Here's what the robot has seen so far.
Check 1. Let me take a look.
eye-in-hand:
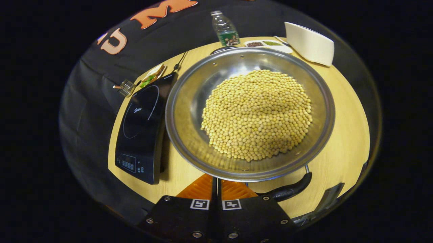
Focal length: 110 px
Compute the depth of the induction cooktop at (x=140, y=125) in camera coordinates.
Somewhere near 0.226 metres.
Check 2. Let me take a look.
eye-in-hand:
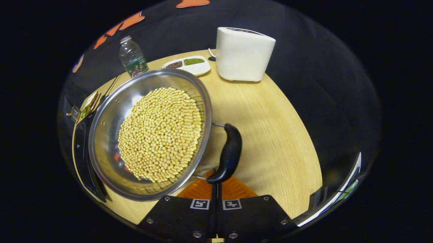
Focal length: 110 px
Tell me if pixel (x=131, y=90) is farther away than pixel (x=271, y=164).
Yep
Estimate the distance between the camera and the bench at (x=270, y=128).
Its depth is about 0.199 metres.
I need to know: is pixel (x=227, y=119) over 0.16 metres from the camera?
Yep
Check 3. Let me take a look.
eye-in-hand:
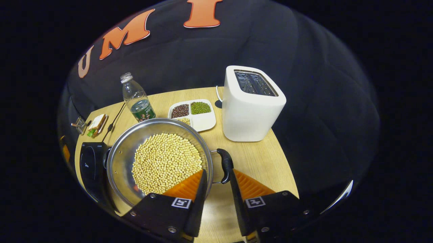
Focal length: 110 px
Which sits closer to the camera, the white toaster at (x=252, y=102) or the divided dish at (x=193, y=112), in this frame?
That would be the white toaster.
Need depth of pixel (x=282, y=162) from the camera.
Close to 0.246 metres.
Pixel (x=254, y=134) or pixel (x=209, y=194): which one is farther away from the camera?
Pixel (x=254, y=134) is the more distant one.
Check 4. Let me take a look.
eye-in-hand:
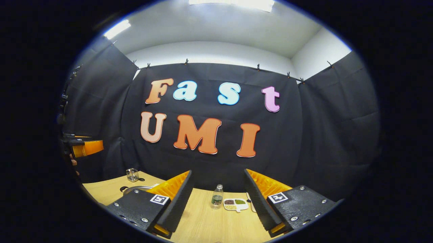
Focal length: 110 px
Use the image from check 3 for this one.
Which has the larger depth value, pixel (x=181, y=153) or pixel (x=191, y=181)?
Farther: pixel (x=181, y=153)
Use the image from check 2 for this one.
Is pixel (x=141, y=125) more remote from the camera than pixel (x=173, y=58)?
Nope
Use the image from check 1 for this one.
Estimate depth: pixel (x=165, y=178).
Roughly 0.198 metres from the viewpoint.
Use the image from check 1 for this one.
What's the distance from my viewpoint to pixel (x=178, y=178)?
It's about 0.191 metres away.
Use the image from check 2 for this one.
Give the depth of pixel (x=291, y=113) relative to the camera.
It's roughly 0.219 metres from the lens.
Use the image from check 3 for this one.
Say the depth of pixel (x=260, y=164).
About 0.247 metres from the camera.
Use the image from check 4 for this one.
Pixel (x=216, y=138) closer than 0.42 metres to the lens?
Nope
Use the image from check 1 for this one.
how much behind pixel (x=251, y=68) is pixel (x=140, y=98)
0.084 metres.
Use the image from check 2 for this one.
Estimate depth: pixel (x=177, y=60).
Roughly 0.330 metres from the viewpoint.
